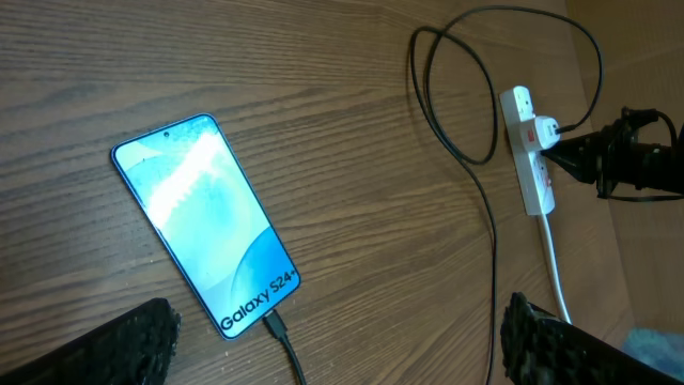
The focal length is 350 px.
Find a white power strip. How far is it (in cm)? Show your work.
Location: (530, 128)
Endpoints: (522, 87), (551, 210)
Apparent size = √((551 − 522)² + (210 − 87)²) = 126 px
Physical size ≈ 20.4 cm
Distance from the camera = focal length × physical size / apparent size = 350 × 20.4 / 126 = 56.7 cm
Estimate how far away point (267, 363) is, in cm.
27.5
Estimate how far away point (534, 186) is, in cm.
54.3
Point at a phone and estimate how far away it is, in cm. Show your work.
Location: (176, 164)
Endpoints: (157, 129), (268, 310)
Apparent size = √((268 − 157)² + (310 − 129)²) = 212 px
Physical size ≈ 15.8 cm
Distance from the camera = focal length × physical size / apparent size = 350 × 15.8 / 212 = 26.1 cm
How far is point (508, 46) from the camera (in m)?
0.60
